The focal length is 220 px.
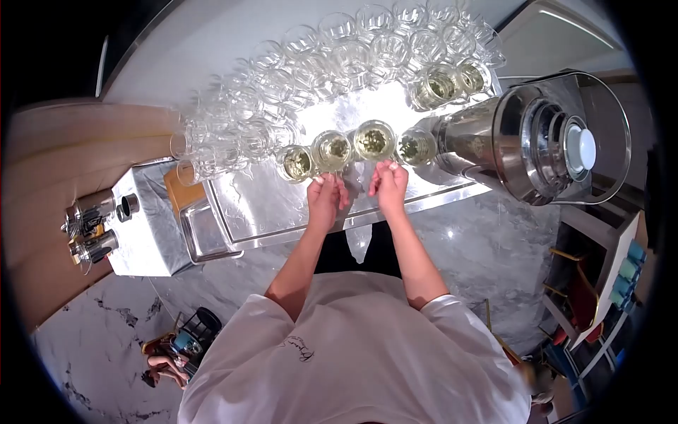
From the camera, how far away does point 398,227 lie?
0.401 meters

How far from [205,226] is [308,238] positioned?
0.760 metres

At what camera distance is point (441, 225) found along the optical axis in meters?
1.275

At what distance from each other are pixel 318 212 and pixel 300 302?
191mm

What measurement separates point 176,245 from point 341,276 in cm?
91.5

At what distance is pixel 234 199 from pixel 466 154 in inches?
24.37

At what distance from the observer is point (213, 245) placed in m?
0.891

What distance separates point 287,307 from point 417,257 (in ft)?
0.887

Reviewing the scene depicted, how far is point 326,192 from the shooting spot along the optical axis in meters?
0.411

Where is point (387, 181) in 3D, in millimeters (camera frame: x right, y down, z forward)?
(101, -33, 382)

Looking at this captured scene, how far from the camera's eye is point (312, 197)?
1.385ft

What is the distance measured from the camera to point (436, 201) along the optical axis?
0.486 meters

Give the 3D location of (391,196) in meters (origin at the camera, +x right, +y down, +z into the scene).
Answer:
(0.109, -0.007, 0.390)

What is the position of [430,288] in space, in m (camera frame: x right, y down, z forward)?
(0.187, 0.168, 0.358)

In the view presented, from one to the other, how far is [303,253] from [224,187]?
1.130ft

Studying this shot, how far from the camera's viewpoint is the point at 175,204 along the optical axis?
0.877 m

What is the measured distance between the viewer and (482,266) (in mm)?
1275

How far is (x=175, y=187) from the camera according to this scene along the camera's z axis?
1007 millimetres
